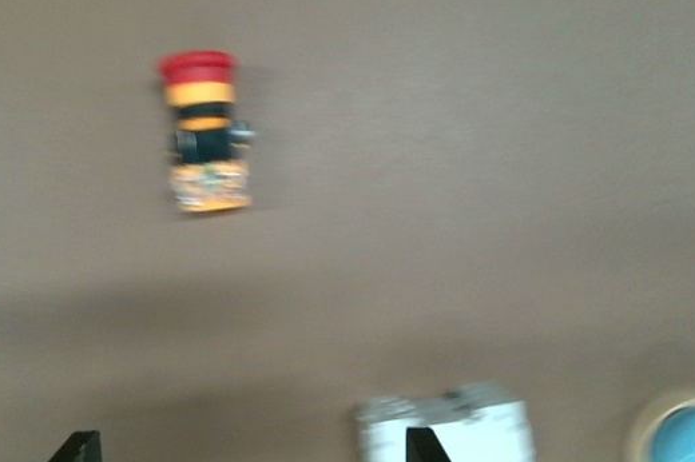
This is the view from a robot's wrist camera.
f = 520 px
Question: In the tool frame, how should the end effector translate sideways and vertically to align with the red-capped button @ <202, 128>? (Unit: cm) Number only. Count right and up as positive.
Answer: -3.0, 10.8

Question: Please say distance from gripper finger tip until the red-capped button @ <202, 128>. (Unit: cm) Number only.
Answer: 15.2

